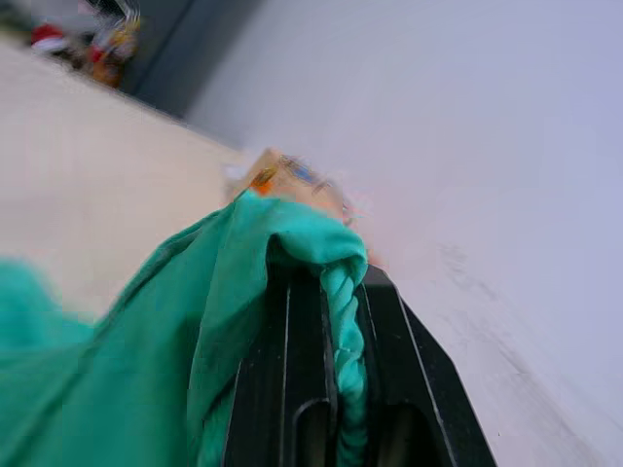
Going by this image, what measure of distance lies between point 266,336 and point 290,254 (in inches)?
0.70

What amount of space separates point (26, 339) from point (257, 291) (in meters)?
0.266

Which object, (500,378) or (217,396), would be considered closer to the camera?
(217,396)

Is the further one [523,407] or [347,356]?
[523,407]

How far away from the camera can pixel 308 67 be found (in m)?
0.869

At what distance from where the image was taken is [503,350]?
0.495 metres

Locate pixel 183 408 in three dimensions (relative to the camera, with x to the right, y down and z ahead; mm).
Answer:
(-29, 41, 88)

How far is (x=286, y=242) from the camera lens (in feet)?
0.245

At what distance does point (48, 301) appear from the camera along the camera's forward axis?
298mm

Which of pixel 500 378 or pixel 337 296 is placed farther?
pixel 500 378

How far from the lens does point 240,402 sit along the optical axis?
5.7 cm

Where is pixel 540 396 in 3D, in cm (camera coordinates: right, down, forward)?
(27.7, 20.1, 45.8)

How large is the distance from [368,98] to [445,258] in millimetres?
377

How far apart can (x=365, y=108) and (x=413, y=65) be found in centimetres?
12.6

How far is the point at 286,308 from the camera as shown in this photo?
6.8 centimetres

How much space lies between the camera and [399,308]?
70 millimetres

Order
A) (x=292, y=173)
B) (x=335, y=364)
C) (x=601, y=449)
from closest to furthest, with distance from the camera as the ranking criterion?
(x=335, y=364) < (x=601, y=449) < (x=292, y=173)

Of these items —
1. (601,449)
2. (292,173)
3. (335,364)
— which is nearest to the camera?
(335,364)

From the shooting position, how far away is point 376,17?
0.807 metres

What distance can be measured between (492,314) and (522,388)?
96 mm

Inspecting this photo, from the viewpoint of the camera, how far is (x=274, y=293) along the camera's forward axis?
0.246 feet

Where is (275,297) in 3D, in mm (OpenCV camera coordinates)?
(-7, 13, 73)

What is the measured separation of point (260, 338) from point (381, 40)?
2.799 ft
